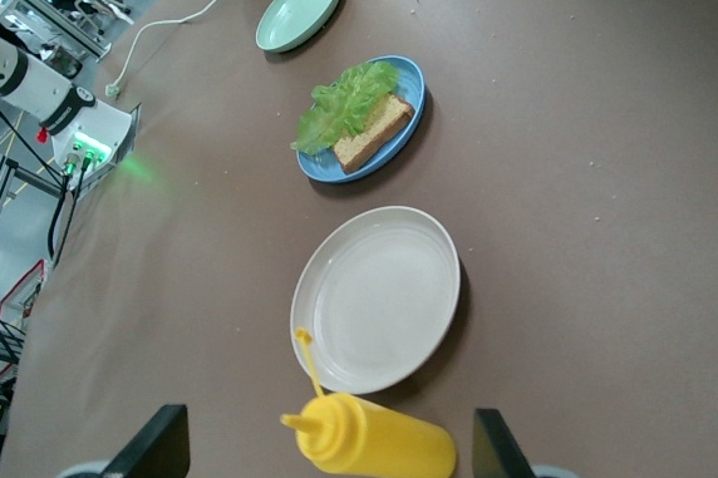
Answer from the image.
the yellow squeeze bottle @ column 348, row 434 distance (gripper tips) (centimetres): 13.1
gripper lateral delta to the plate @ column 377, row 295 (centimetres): right: 2.4
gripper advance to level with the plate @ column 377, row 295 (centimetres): 33.6
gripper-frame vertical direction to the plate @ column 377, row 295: down
